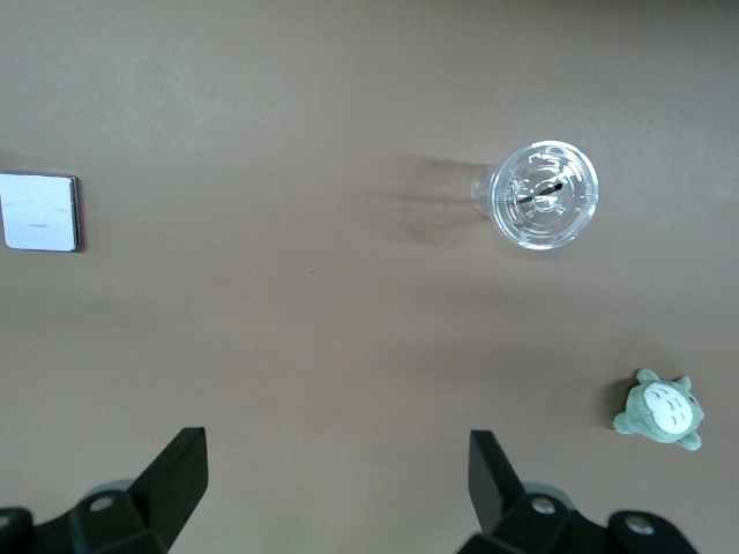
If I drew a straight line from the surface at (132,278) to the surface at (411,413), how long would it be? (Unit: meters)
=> Close to 0.394 m.
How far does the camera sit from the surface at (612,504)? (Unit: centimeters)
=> Maybe 65.2 cm.
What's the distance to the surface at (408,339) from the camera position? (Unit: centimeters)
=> Maybe 57.6 cm.
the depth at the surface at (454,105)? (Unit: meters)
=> 0.515 m from the camera.
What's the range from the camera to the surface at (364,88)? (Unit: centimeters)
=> Approximately 50.6 cm.
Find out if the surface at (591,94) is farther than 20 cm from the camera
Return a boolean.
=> True
